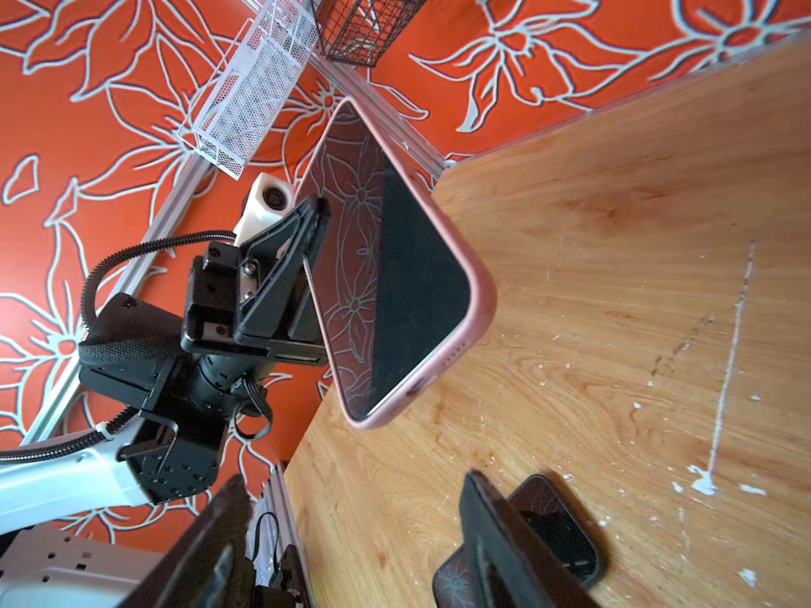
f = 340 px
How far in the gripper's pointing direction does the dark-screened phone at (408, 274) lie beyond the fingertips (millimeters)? 45
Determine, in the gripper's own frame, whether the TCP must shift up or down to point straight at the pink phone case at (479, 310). up
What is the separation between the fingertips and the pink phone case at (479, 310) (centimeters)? 5.7
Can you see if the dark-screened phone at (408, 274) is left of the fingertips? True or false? False
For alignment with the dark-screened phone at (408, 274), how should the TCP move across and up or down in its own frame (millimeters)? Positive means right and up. (19, 41)
